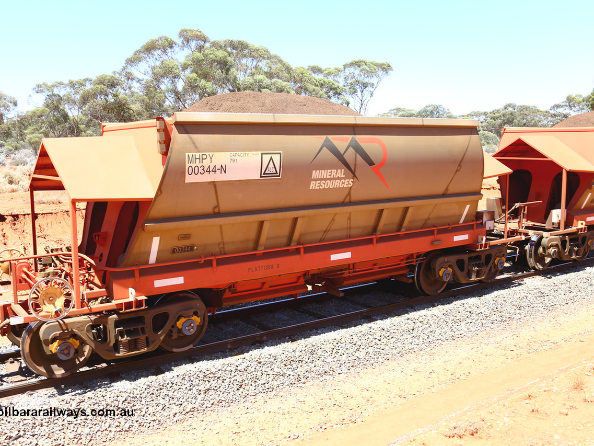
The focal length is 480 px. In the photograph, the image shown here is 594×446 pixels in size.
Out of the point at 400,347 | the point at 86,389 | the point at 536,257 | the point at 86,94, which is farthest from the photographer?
the point at 86,94

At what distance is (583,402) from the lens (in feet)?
20.9

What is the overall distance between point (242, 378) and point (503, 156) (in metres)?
10.6

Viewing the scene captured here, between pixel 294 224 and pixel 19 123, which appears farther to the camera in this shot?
pixel 19 123

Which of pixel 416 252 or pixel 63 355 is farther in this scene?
pixel 416 252

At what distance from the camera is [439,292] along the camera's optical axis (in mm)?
11080

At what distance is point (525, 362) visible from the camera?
26.0 ft

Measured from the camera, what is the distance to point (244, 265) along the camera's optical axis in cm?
808

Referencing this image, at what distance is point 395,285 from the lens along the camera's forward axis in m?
11.8

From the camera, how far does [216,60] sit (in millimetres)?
39189

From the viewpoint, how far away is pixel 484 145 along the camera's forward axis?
160ft

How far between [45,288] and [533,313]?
905 cm

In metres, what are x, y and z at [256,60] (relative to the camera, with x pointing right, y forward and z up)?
(-4.29, 50.72, 17.05)

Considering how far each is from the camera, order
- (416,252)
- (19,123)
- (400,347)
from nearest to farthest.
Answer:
(400,347), (416,252), (19,123)

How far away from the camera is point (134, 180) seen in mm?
6888

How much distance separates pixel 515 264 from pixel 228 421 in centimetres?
1070

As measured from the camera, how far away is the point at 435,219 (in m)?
10.5

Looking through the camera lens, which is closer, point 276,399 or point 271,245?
point 276,399

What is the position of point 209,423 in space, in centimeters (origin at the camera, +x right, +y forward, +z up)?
(-112, 612, -255)

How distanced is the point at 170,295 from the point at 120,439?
2437 mm

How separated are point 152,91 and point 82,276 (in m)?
36.7

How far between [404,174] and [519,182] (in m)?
7.15

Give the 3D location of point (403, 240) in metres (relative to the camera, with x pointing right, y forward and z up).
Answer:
(2.20, 10.01, -0.36)
